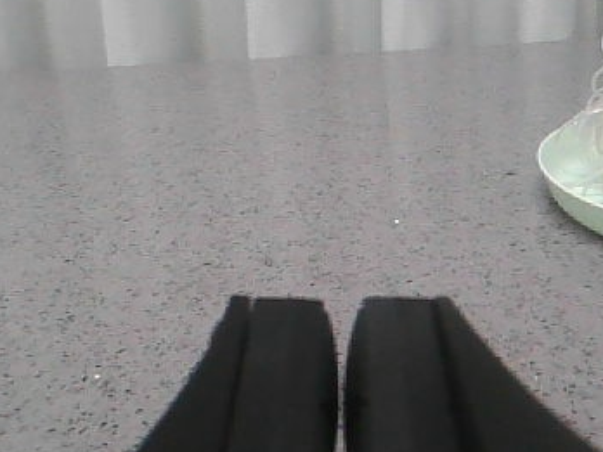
The spot at column 155, row 14 is how far from the spot at column 331, row 267 (centimetres)? Answer in JSON.
=> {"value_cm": 48.8}
What's the depth to the spot at column 156, row 32 (centimetres)? Answer in JSON.
=> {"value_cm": 79.5}
i need the depth for the spot at column 155, row 14
Report lengths in centimetres. Answer in JSON.
=> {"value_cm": 78.8}
Where along the depth axis is the spot at column 210, row 447, counting from the camera (centimetres)? Answer in JSON.
=> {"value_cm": 8.4}
What's the z-distance of the spot at column 375, row 376 from the camera (centimetres)? Answer in JSON.
=> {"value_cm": 10.0}
